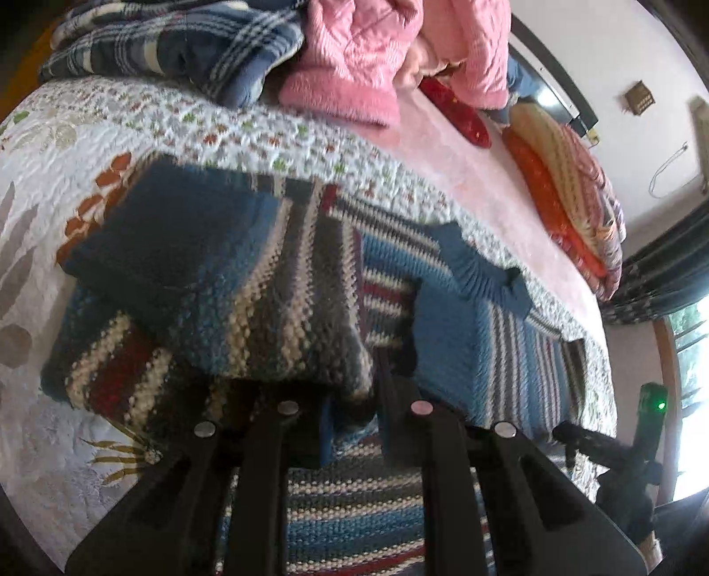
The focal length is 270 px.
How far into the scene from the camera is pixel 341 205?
20.4cm

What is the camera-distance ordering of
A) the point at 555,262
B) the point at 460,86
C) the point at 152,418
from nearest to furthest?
the point at 152,418, the point at 460,86, the point at 555,262

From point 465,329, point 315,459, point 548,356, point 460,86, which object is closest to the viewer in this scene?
point 315,459

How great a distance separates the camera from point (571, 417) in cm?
27.0

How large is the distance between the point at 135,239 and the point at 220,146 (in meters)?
0.120

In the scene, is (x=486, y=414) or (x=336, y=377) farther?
(x=486, y=414)

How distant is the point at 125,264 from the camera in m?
0.098

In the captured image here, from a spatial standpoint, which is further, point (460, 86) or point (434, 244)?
point (460, 86)

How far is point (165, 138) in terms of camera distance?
15.6cm

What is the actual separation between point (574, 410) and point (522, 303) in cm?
19.4

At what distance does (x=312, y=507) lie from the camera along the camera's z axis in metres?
0.114

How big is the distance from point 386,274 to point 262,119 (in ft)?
0.640

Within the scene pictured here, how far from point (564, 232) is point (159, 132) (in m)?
0.871

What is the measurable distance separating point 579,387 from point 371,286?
37.6 cm

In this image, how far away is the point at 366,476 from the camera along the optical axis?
13.7 centimetres

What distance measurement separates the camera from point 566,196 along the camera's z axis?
542 millimetres

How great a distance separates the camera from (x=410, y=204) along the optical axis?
275 mm

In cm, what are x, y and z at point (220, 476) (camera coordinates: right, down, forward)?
(-3.5, 4.8, 5.2)

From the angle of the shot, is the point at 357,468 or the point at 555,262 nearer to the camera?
the point at 357,468

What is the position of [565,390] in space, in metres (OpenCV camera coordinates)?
(0.308, 0.145, 0.293)

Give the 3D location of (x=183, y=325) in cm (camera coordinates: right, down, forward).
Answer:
(-6.8, 1.3, 9.2)

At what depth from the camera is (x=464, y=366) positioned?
203 millimetres
